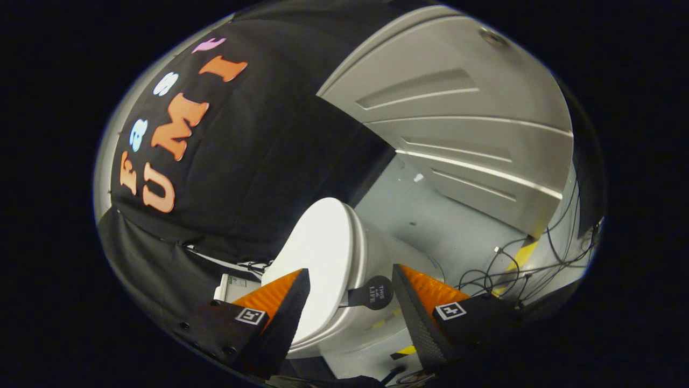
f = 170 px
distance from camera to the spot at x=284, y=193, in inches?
46.5 inches
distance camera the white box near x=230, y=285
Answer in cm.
43.8 centimeters
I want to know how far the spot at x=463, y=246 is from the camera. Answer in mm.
389 millimeters
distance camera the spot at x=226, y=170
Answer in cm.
88.3 centimeters
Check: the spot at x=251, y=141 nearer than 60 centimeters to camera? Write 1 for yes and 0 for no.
0
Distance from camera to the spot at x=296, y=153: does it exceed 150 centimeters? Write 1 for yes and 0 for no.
0
